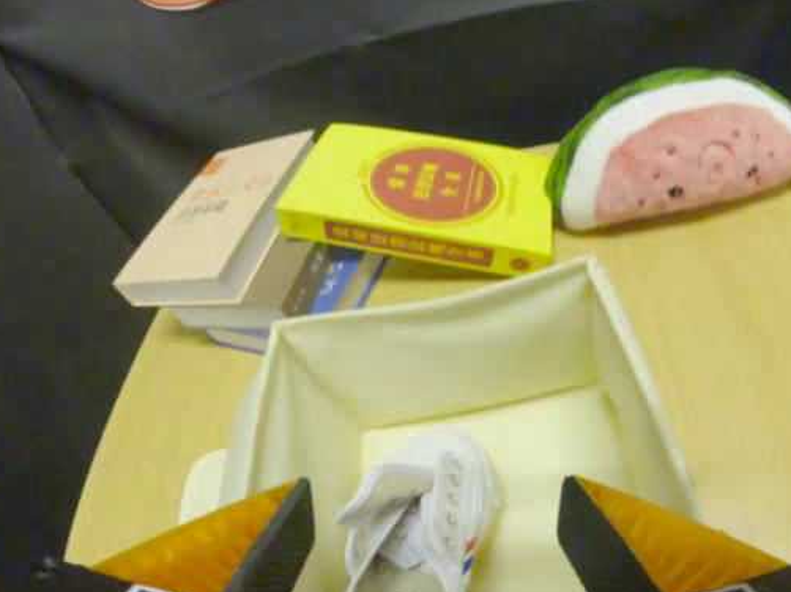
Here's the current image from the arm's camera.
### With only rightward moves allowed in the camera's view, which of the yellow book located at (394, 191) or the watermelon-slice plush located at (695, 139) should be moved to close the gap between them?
the yellow book

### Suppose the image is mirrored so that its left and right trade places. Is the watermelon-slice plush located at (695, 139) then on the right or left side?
left

